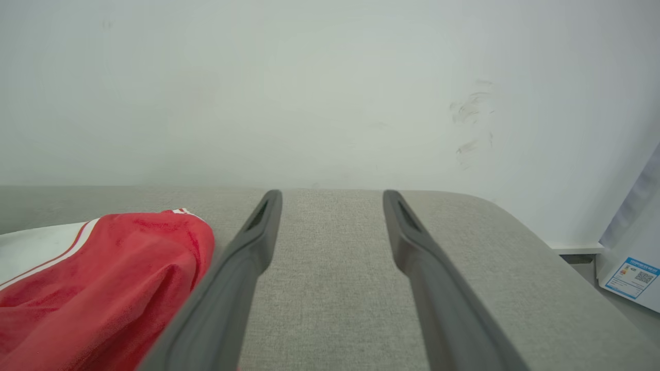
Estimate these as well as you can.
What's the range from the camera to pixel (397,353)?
18.5 centimeters

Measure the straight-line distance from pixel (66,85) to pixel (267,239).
70.6 centimeters

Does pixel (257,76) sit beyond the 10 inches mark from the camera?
Yes

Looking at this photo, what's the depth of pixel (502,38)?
48.7 centimeters

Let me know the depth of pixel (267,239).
8.8 centimeters

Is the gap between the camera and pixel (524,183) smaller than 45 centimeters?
No

